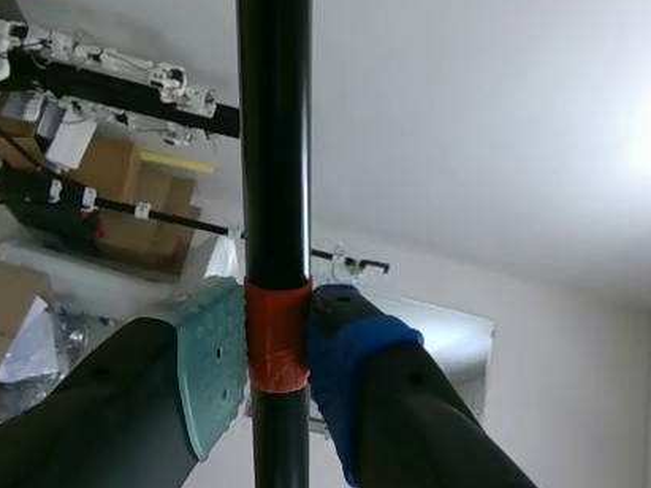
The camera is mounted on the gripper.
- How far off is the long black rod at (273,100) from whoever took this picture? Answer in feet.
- Looks like 0.4 ft.
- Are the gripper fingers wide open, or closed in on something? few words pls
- closed in on something
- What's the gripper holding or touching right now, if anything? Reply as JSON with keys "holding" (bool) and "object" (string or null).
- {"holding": true, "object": "black rod with a red-orange band"}
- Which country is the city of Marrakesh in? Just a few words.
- Morocco
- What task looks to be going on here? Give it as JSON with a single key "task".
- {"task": "gripping a black rod at its colored band"}
